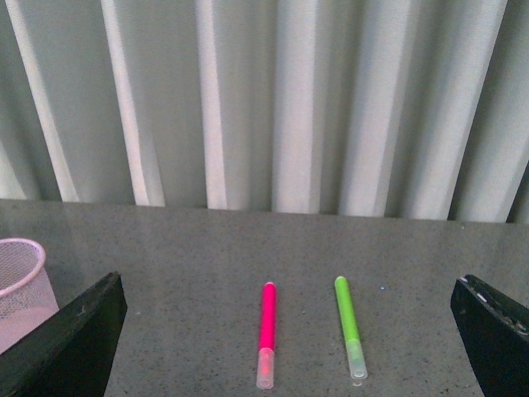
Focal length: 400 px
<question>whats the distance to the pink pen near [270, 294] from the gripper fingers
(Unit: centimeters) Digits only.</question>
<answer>38.1</answer>
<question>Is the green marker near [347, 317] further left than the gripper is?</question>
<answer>No.</answer>
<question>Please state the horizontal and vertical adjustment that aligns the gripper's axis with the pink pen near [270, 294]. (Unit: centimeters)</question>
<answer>right: 1.6 and down: 26.5</answer>
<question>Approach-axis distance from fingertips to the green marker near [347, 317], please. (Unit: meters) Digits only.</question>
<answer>0.237</answer>
